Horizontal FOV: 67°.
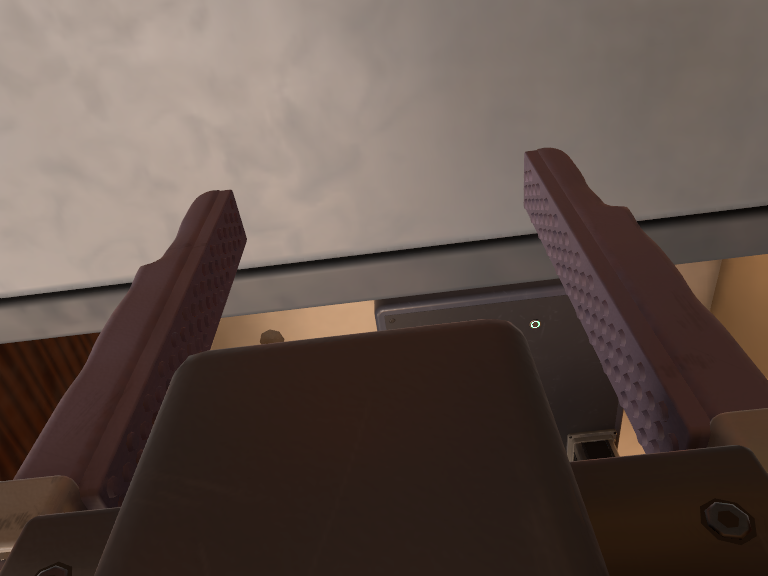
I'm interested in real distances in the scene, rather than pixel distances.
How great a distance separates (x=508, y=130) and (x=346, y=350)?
25.9cm

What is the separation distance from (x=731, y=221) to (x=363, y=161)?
0.667ft

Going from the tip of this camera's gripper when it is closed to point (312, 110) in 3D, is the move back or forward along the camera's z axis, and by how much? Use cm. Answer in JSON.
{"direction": "forward", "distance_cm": 11.2}

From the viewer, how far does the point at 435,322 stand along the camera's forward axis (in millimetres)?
1065

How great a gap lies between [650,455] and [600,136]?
0.257 m

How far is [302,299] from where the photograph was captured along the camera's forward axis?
34.1cm

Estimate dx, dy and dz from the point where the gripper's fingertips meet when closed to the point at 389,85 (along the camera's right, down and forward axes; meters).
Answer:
(0.004, -0.068, 0.106)

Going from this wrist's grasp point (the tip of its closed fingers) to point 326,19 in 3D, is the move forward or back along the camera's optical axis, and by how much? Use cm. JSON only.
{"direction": "forward", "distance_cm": 8.9}

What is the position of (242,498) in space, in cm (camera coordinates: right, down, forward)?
(-0.9, 1.4, 3.8)

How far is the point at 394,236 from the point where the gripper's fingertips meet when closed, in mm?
152

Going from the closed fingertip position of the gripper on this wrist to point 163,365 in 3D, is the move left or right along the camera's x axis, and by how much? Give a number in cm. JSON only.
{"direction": "left", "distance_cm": 3.9}

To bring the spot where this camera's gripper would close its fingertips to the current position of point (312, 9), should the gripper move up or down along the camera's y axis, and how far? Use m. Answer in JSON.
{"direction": "up", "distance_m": 0.095}

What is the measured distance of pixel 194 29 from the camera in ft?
0.842

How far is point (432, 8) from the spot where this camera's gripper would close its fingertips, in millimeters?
132

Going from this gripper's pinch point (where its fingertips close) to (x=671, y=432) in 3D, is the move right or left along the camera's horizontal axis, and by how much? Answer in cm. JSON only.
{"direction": "right", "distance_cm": 4.2}

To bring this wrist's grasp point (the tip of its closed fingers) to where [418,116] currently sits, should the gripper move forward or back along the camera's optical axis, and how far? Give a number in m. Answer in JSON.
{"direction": "forward", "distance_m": 0.115}

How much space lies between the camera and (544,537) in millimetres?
34

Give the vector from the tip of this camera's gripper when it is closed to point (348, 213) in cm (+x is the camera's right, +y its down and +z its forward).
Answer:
(-1.8, -1.4, 14.3)

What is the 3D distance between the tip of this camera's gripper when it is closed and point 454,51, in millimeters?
131

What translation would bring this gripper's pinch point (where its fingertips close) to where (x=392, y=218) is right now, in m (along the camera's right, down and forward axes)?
(0.006, -0.011, 0.146)
